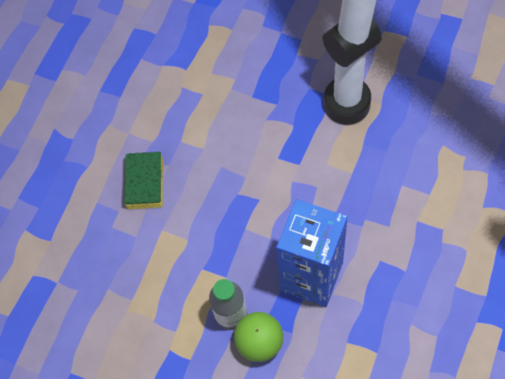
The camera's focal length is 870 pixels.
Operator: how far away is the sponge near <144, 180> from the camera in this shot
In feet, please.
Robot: 4.6 ft
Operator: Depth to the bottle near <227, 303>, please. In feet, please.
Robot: 4.0 ft
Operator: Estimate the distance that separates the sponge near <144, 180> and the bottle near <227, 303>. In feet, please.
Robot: 0.9 ft
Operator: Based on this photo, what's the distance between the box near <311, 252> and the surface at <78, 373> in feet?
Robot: 1.4 ft
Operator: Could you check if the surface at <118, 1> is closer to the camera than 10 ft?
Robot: yes
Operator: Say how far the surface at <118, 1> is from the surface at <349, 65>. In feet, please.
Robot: 1.6 ft
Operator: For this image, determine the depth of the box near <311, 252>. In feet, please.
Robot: 3.8 ft
